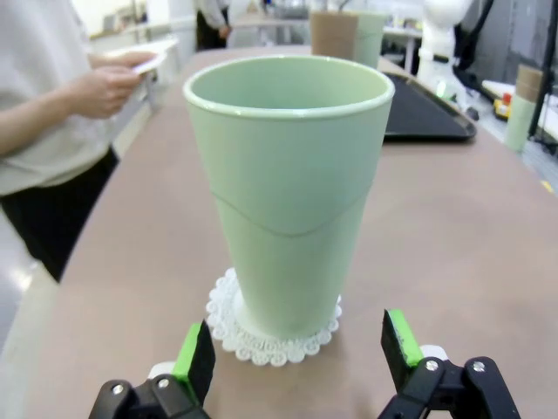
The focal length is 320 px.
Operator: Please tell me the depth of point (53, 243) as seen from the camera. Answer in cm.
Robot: 52.3 cm
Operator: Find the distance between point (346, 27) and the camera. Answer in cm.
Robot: 44.8 cm
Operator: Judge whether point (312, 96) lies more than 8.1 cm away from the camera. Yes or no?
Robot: yes
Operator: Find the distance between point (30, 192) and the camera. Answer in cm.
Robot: 44.6 cm
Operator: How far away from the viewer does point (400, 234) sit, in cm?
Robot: 27.9 cm
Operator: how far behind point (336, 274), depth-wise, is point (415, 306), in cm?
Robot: 5.4 cm
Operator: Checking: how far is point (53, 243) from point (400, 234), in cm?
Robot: 61.3 cm
